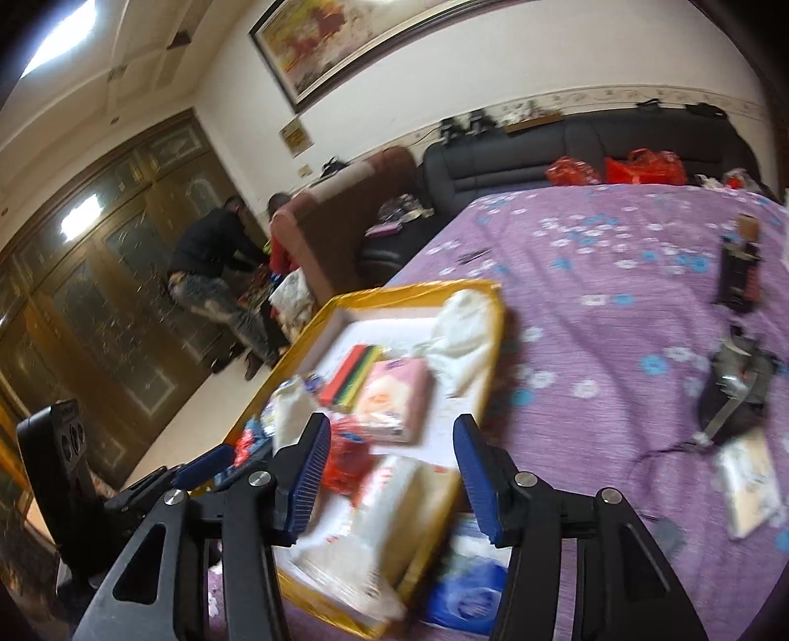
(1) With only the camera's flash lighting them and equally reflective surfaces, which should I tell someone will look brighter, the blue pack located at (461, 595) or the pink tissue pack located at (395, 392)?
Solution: the blue pack
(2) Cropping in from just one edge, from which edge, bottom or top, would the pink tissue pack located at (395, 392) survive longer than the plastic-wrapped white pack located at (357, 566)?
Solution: bottom
